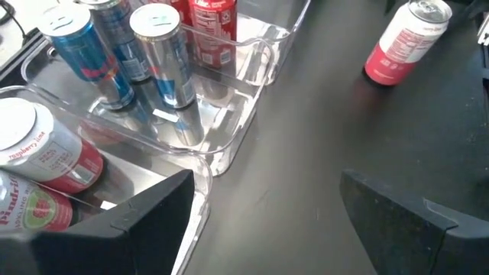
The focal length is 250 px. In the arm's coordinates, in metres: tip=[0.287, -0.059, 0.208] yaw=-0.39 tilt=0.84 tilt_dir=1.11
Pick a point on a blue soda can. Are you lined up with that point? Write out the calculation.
Blue soda can: at (66, 27)
Spot straight below the gripper: (241, 239)
Offset right in the picture: about -0.192 m
Offset up in the picture: about 0.187 m
Picture right, in the arm's axes = (cos(yaw), sin(yaw)) = (cos(-0.39), sin(-0.39)) = (0.925, -0.380)
Picture up, in the arm's axes = (-sin(yaw), cos(yaw)) = (0.380, 0.925)
Move = offset right * picture right + offset up * picture up = -0.192 * (0.925, -0.380) + 0.187 * (0.380, 0.925) = (-0.107, 0.246) m
New position = tip + move = (0.287, -0.059) + (-0.107, 0.246) = (0.180, 0.187) m
Distance to move = sqrt((-0.107)^2 + 0.246^2) = 0.268 m
Lined up (within 0.02 m)? 0.268 >= 0.02, so no
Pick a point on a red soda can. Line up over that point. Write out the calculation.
Red soda can: at (418, 25)
Spot straight below the gripper: (241, 239)
Offset right in the picture: about 0.217 m
Offset up in the picture: about 0.244 m
Picture right, in the arm's axes = (cos(yaw), sin(yaw)) = (cos(-0.39), sin(-0.39)) = (0.925, -0.380)
Picture up, in the arm's axes = (-sin(yaw), cos(yaw)) = (0.380, 0.925)
Move = offset right * picture right + offset up * picture up = 0.217 * (0.925, -0.380) + 0.244 * (0.380, 0.925) = (0.293, 0.143) m
New position = tip + move = (0.287, -0.059) + (0.293, 0.143) = (0.580, 0.084) m
Distance to move = sqrt(0.293^2 + 0.143^2) = 0.326 m
Lined up before moving (within 0.02 m)? 0.326 >= 0.02, so no
